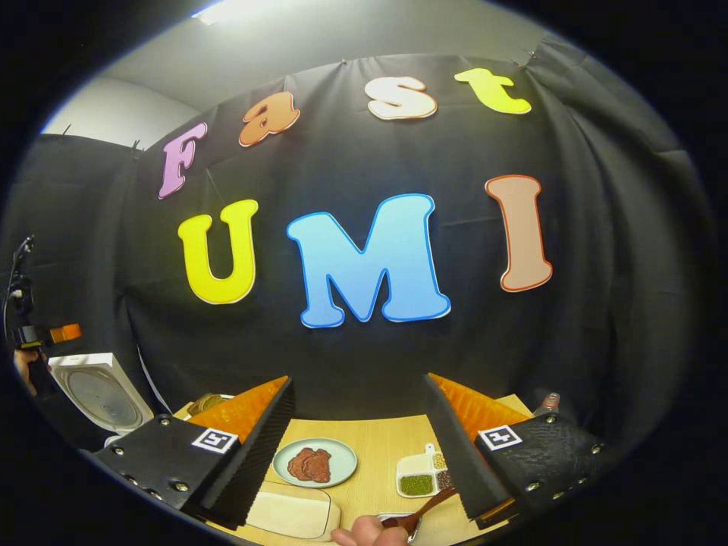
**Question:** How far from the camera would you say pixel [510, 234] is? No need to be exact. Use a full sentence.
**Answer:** The range from the camera to pixel [510, 234] is 47 cm.

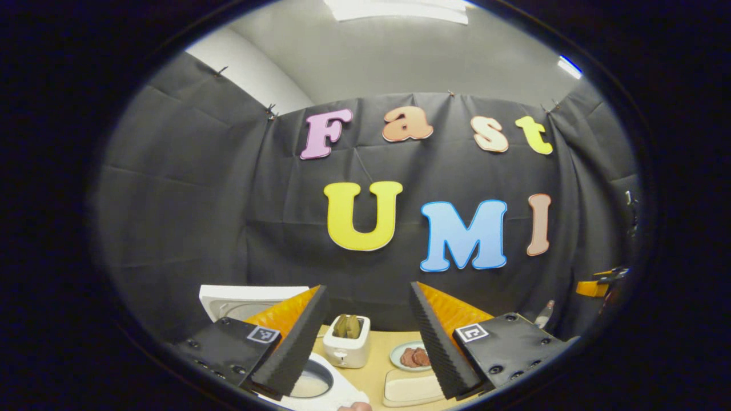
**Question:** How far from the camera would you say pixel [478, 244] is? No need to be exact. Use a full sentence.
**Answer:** The range from the camera to pixel [478, 244] is 62 cm.

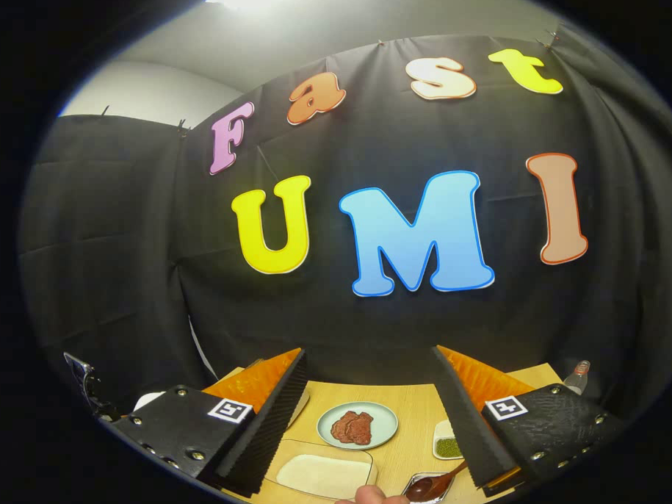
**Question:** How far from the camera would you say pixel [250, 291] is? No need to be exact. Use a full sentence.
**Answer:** The range from the camera to pixel [250, 291] is 72 cm.

